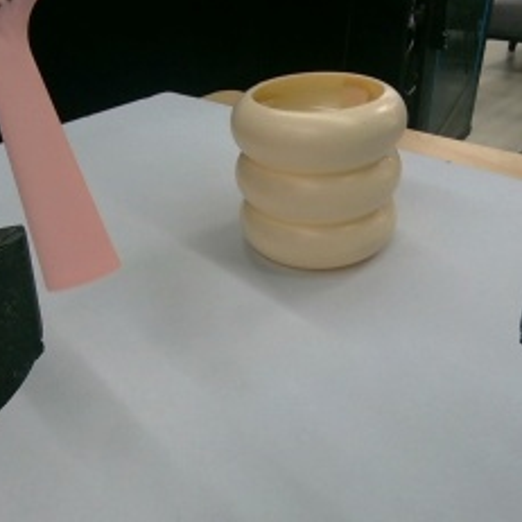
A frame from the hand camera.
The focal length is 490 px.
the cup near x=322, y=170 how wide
Somewhere near 9.8cm.

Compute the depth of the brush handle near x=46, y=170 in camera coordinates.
Depth: 19.2cm.

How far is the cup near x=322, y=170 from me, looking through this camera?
Close to 26.7cm.

